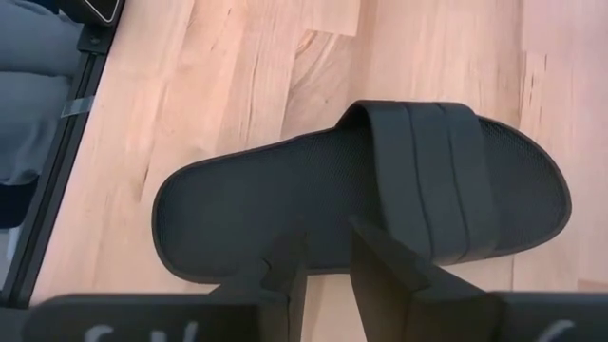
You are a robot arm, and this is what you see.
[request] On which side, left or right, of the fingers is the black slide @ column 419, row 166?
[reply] Right, no doubt.
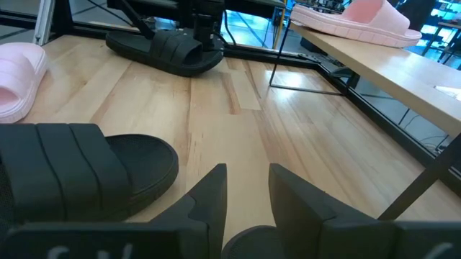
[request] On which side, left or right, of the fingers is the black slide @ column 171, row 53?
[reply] Left, no doubt.
